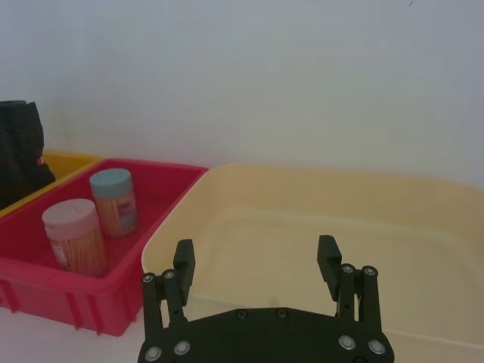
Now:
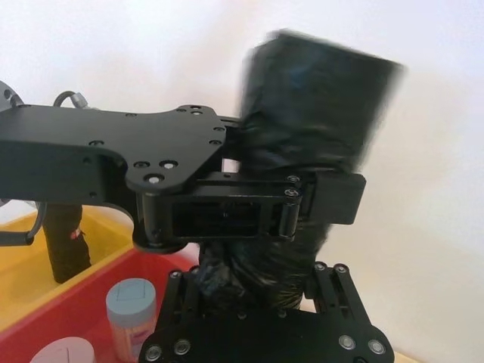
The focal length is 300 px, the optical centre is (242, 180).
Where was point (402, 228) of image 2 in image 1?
[299, 71]
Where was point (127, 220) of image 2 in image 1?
[86, 149]
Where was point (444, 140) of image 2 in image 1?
out of view
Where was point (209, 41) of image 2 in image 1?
out of view
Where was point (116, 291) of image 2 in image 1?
[96, 176]
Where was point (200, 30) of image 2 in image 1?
out of view
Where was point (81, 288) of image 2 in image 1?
[63, 186]
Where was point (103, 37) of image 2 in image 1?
out of view
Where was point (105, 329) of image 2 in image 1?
hidden
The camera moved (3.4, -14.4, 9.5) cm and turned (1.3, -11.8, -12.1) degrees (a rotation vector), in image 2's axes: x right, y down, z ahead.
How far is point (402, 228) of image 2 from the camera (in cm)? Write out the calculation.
Match in image 1: (299, 71)
Lens distortion: small
Corrected for the turn = (299, 71) rotated by (-1.3, 11.8, 12.1) degrees = (388, 93)
Shift in y = 93 - 228 = -135 px
Pixels from centre = 93 - 180 = -87 px
Depth = (focal length * move down - pixels from centre * move ahead) / shift = (300 * (-14.4) - (-87) * 9.5) / (-135) = (-4320 - (-826.5)) / (-135) = -3493.5 / (-135) = 25.9 cm
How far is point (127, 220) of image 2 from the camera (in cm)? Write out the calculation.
Match in image 1: (86, 149)
Lens distortion: small
Corrected for the turn = (86, 149) rotated by (-1.3, 11.8, 12.1) degrees = (166, 135)
Shift in y = 135 - 220 = -85 px
Pixels from centre = 135 - 180 = -45 px
Depth = (focal length * move down - pixels from centre * move ahead) / shift = (300 * (-14.4) - (-45) * 9.5) / (-85) = (-4320 - (-427.5)) / (-85) = -3892.5 / (-85) = 45.8 cm
